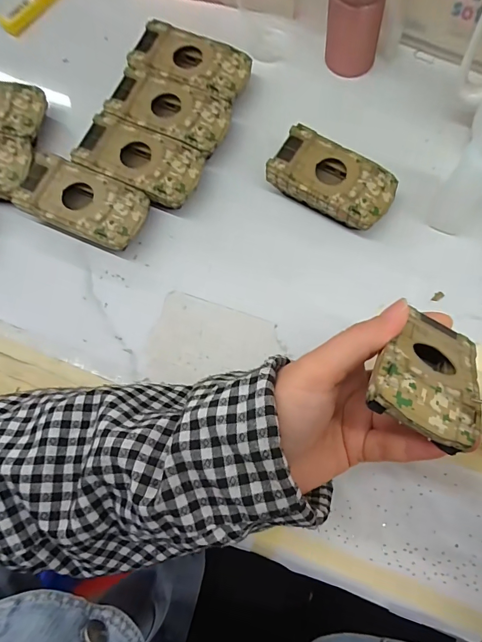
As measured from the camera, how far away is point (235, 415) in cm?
17.4

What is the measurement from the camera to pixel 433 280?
294mm

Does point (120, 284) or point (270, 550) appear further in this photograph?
point (120, 284)

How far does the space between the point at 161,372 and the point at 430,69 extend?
35.7 cm

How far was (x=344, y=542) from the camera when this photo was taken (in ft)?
0.75

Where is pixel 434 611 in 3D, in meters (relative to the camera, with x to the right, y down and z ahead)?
(0.128, 0.193, 0.206)

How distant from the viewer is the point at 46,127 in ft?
1.24

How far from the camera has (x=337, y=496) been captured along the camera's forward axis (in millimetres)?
240

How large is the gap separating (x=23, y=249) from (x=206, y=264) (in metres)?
0.15

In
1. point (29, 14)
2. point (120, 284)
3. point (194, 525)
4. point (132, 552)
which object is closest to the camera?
point (194, 525)

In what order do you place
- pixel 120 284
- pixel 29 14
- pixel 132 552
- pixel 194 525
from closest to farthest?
pixel 194 525, pixel 132 552, pixel 120 284, pixel 29 14

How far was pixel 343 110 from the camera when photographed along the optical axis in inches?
14.34

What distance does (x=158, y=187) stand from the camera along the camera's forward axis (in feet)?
1.08

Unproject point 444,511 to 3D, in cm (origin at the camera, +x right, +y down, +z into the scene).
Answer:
(14.1, 13.2, 22.7)

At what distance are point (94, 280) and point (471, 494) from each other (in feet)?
1.08

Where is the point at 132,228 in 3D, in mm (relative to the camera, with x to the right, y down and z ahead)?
(-79, -65, 321)

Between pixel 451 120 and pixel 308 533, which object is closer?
pixel 308 533

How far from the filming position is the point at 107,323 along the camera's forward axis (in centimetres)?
31.8

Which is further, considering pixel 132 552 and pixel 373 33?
pixel 373 33

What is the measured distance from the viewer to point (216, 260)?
327 millimetres

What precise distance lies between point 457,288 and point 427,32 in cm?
23.2

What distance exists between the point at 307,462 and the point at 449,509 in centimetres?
12.8

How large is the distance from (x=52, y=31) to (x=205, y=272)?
0.28 m
